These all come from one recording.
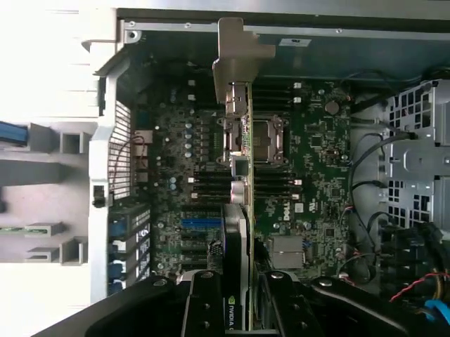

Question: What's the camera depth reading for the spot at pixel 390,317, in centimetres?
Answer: approximately 8.0 cm

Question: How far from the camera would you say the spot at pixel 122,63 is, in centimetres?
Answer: approximately 25.9 cm

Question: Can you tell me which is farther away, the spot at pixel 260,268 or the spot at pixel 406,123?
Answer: the spot at pixel 406,123

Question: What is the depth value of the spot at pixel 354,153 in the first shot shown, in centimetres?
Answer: approximately 40.7 cm

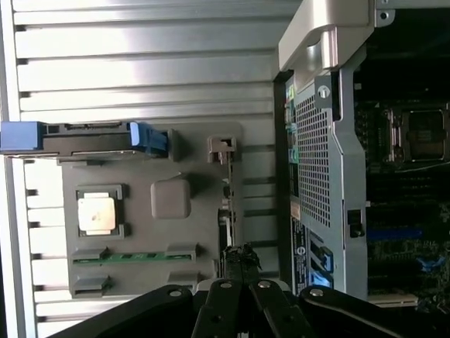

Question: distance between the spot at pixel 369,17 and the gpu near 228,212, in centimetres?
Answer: approximately 20.2 cm

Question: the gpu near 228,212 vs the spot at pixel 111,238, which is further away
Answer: the spot at pixel 111,238

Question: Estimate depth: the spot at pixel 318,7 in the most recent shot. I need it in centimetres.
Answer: approximately 21.3 cm

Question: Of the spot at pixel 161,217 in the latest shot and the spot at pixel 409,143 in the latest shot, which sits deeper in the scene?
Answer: the spot at pixel 409,143 in the latest shot

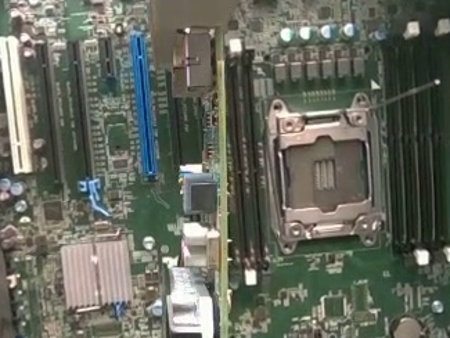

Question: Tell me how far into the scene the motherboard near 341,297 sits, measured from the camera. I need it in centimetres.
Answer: approximately 38.1 cm

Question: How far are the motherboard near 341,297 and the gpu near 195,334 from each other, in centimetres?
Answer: approximately 27.8 cm

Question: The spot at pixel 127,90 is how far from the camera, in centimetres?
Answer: approximately 35.6 cm

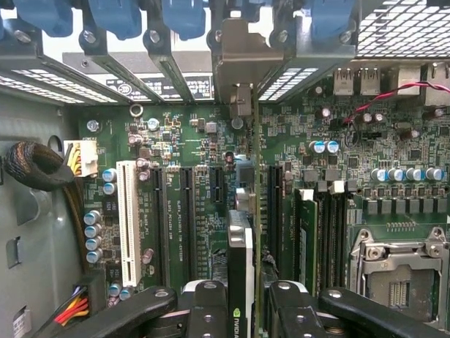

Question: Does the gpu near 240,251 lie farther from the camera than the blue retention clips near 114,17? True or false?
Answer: true

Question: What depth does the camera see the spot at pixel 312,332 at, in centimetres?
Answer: approximately 7.6 cm

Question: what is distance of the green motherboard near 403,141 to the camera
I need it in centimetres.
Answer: approximately 20.6 cm

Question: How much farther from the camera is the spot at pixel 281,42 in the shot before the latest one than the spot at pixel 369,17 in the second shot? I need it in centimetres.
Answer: 15.2 cm

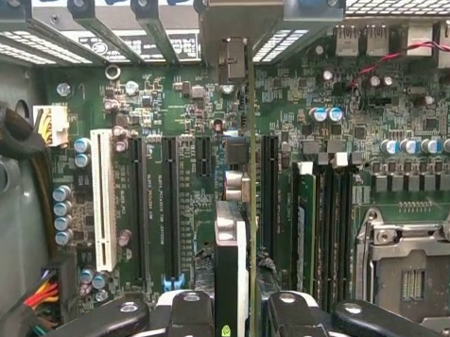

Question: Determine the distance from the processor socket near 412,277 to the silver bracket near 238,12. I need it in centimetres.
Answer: approximately 21.1 cm

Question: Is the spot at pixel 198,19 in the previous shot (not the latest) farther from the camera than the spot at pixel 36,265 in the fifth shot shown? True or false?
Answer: false

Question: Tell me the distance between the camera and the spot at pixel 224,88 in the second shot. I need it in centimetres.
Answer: approximately 37.6 cm

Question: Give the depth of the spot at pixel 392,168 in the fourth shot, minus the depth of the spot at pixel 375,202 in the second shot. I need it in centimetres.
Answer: -15.4 cm

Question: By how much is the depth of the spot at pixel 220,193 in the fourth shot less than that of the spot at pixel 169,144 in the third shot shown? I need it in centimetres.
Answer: 15.7 cm

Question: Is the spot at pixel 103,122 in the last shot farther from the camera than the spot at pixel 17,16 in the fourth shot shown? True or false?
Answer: true

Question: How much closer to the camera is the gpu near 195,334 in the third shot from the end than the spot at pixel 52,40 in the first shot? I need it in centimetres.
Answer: 28.6 cm

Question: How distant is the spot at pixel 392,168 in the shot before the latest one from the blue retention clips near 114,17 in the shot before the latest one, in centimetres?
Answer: approximately 20.3 cm

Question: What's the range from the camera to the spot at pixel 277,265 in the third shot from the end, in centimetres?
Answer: approximately 37.4 cm

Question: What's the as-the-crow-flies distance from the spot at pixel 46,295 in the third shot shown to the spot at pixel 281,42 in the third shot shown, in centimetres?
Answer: approximately 22.9 cm

